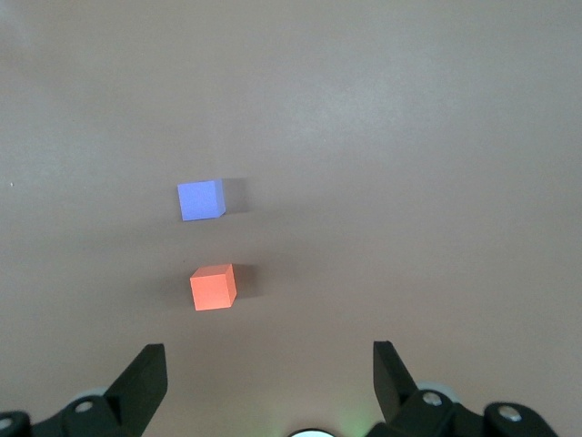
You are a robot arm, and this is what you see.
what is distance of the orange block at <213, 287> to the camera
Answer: around 24 inches
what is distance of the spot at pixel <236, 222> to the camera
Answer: around 25 inches
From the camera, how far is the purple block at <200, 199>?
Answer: around 22 inches
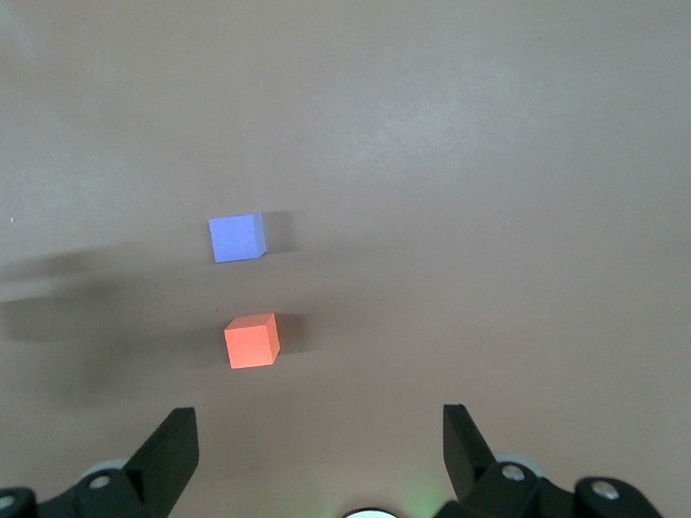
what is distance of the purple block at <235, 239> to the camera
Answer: around 22 inches
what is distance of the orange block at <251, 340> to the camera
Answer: around 24 inches
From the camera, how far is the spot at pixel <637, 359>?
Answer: around 26 inches
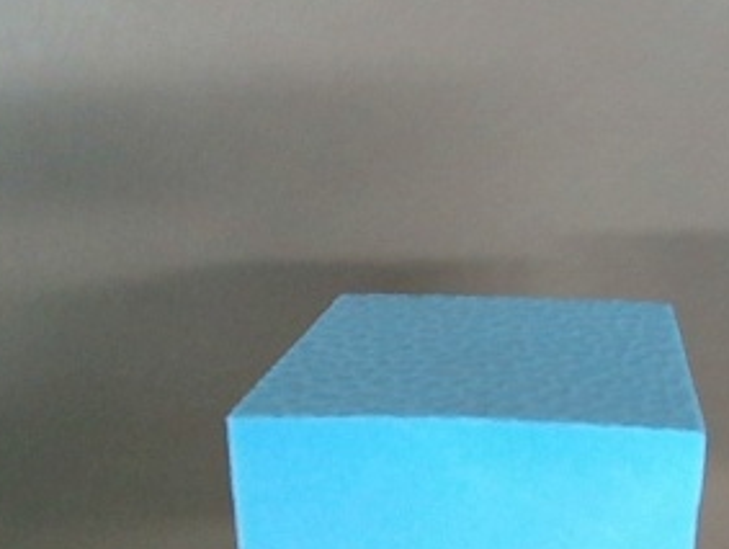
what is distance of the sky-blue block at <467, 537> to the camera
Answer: around 5 inches
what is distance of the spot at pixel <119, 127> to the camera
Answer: around 10 inches
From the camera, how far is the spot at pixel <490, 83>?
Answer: around 10 inches
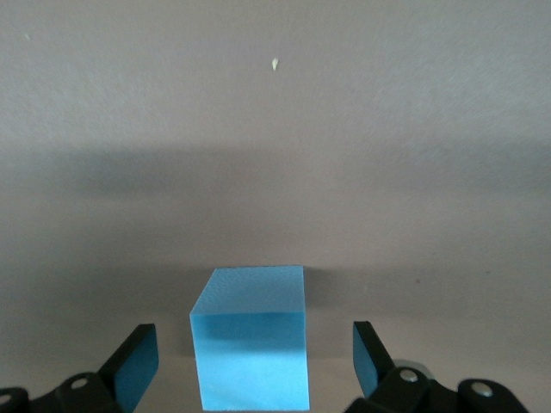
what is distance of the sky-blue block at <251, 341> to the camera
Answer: around 6 inches
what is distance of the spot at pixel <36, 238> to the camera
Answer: around 9 inches
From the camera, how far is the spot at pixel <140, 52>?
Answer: around 8 inches
